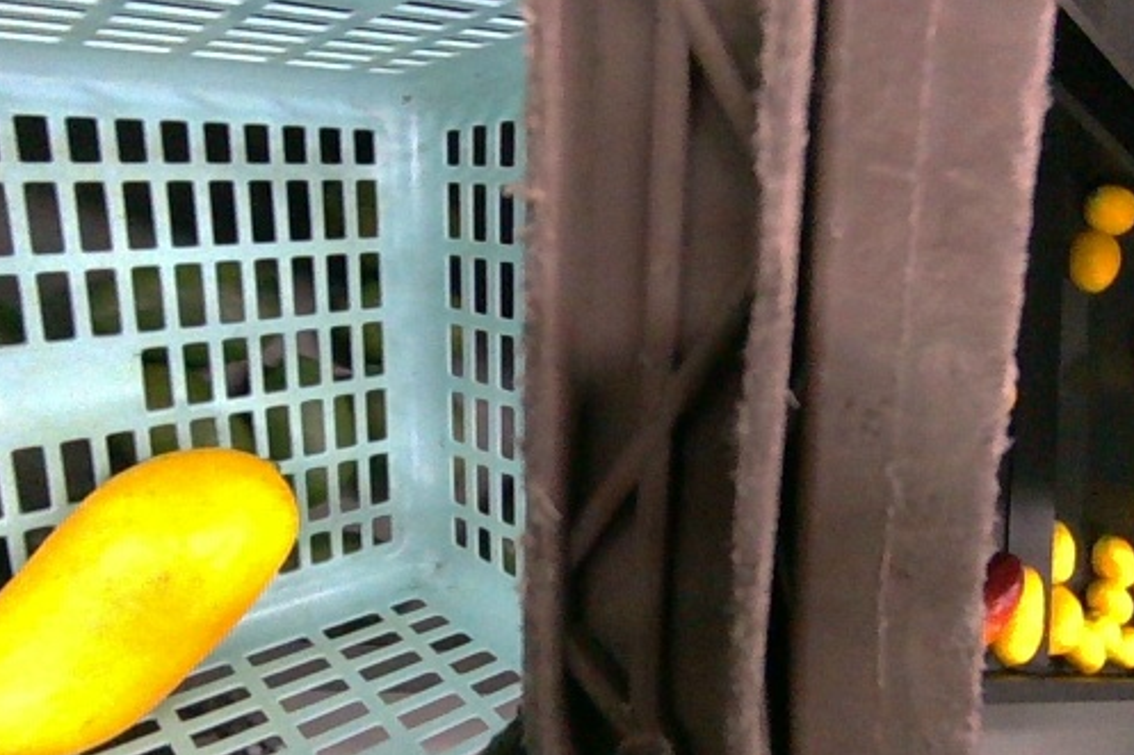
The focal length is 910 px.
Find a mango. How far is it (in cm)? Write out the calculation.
Pixel: (106, 605)
Endpoints: (41, 545), (178, 682)
Apparent size = √((178 − 41)² + (682 − 545)²) = 194 px
Physical size ≈ 5.7 cm
Distance = focal length × physical size ÷ apparent size = 910 × 5.7 ÷ 194 = 26.7 cm
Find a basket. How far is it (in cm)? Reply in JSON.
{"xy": [151, 318], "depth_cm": 29.9}
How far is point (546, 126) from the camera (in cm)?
7.2
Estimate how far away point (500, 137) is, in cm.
31.6
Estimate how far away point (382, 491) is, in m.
0.364
